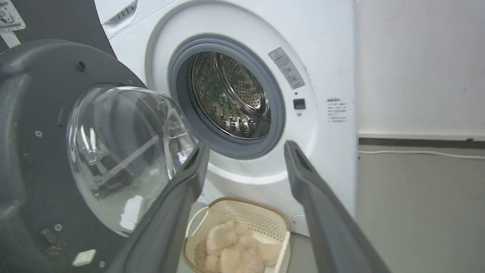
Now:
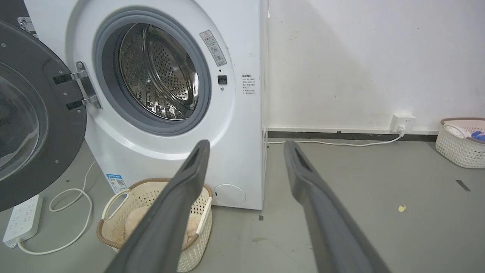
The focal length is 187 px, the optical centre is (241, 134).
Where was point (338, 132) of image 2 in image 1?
[469, 139]
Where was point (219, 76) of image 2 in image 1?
[294, 100]
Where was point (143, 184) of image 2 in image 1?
[221, 201]
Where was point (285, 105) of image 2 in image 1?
[383, 105]
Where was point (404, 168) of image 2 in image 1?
out of view
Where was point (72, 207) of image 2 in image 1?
hidden
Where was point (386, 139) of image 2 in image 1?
out of view
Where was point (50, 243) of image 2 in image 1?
hidden
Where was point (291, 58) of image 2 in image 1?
[393, 44]
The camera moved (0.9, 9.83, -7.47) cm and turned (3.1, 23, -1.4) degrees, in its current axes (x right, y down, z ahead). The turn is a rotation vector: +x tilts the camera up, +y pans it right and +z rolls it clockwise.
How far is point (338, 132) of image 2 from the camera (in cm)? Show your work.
Same point in image 1: (469, 139)
Lens distortion: too large to triangulate
Depth by eye ~ 104.3 cm
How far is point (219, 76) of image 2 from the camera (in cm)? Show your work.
Same point in image 1: (294, 100)
Lens distortion: small
With the camera's turn undone = (294, 100) rotated by (-3.1, -23, 1.4) degrees = (218, 112)
Parallax in y = 112 - 76 = 36 px
Pixels from centre = 112 - 134 = -22 px
Depth = (focal length * move down - pixels from centre * move ahead) / parallax = (187 * 9.83 - (-22) * (-7.47)) / 36 = (1838.21 - 164.34) / 36 = 1673.87 / 36 = 46.5 cm
